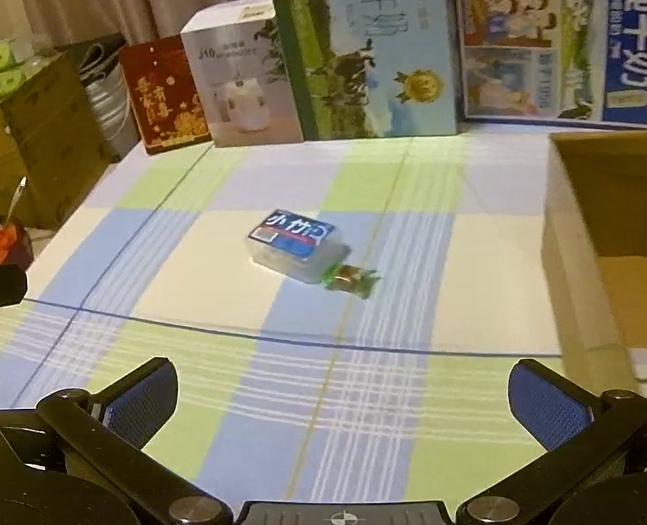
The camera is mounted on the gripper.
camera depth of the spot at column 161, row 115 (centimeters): 68.2
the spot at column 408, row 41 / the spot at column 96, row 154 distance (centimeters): 119.0
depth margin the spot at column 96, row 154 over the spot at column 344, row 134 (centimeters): 78.1
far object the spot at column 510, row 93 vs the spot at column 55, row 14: spot at column 55, row 14
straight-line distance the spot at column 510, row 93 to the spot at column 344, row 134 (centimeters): 22.1
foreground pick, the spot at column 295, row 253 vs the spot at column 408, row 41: spot at column 295, row 253
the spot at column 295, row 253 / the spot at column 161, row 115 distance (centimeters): 36.7
